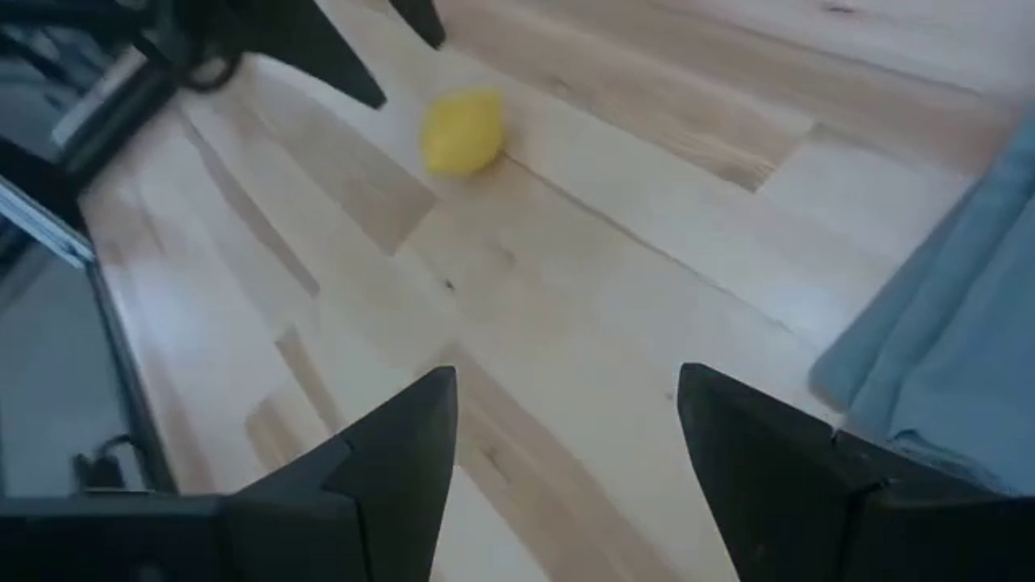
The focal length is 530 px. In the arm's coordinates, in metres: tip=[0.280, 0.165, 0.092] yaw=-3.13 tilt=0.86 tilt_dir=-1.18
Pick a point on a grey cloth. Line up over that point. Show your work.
Grey cloth: at (925, 371)
Spot straight below the gripper: (662, 453)
Error right in the picture ≈ 0.088 m
Error up in the picture ≈ 0.020 m
Picture right, in the arm's axes = (cos(yaw), sin(yaw)) = (cos(-3.13), sin(-3.13)) = (-1.000, -0.012)
Picture up, in the arm's axes = (-sin(yaw), cos(yaw)) = (0.012, -1.000)
Move = error right * picture right + error up * picture up = 0.088 * (-1.000, -0.012) + 0.020 * (0.012, -1.000) = (-0.088, -0.021) m
Goal = tip + move = (0.280, 0.165) + (-0.088, -0.021) = (0.192, 0.144) m
Length of the move = sqrt((-0.088)^2 + (-0.021)^2) = 0.090 m
Already lined up (within 0.02 m)? 0.090 >= 0.02, so no
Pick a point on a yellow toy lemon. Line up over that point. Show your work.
Yellow toy lemon: at (461, 138)
Spot straight below the gripper: (662, 453)
Error right in the picture ≈ -0.083 m
Error up in the picture ≈ 0.160 m
Picture right, in the arm's axes = (cos(yaw), sin(yaw)) = (cos(-3.13), sin(-3.13)) = (-1.000, -0.012)
Picture up, in the arm's axes = (-sin(yaw), cos(yaw)) = (0.012, -1.000)
Move = error right * picture right + error up * picture up = -0.083 * (-1.000, -0.012) + 0.160 * (0.012, -1.000) = (0.085, -0.159) m
Goal = tip + move = (0.280, 0.165) + (0.085, -0.159) = (0.365, 0.006) m
Length of the move = sqrt(0.085^2 + (-0.159)^2) = 0.180 m
Already lined up (within 0.02 m)? 0.180 >= 0.02, so no
